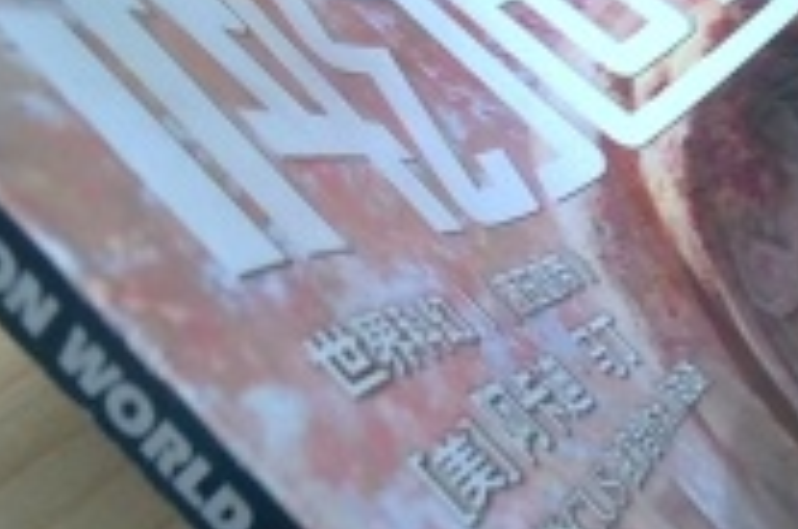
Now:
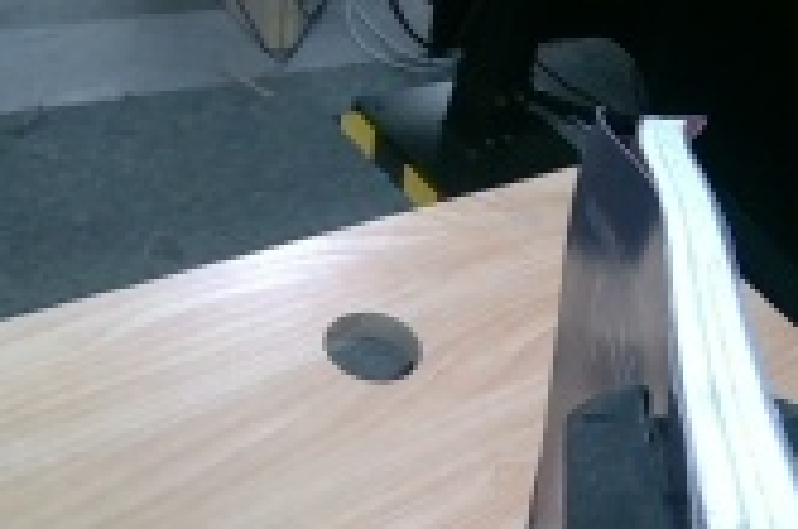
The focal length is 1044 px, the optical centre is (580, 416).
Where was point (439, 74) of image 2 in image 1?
out of view
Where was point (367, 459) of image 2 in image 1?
out of view
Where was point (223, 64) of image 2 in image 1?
out of view
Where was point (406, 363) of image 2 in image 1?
out of view
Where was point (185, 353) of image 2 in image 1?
out of view
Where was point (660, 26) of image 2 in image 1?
out of view
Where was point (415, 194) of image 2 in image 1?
out of view
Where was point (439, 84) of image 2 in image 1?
out of view
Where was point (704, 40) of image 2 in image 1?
out of view
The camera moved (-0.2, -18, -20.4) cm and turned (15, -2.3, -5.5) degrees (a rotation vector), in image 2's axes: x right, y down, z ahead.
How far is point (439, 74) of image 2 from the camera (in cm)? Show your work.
In image 1: out of view, so can't triangulate
Depth by eye ≈ 185.7 cm
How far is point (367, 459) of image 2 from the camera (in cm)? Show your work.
In image 1: out of view, so can't triangulate
Depth by eye ≈ 48.7 cm
